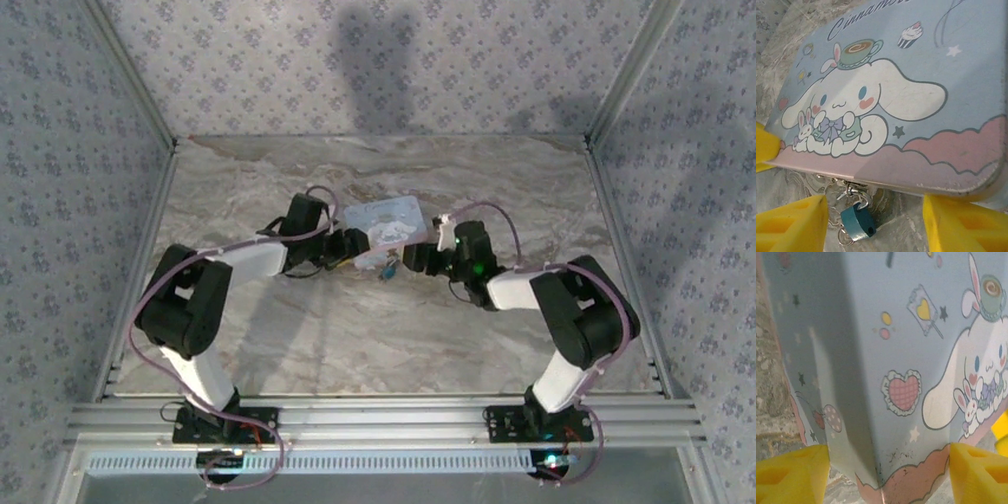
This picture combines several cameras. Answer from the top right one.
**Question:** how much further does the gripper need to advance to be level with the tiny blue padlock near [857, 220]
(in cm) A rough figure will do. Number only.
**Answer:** 3

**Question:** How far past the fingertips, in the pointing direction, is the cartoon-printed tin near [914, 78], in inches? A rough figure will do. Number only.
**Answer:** 1

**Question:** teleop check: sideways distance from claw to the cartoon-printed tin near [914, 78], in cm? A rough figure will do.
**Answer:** right: 2

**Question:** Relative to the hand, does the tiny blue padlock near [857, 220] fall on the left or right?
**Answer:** left

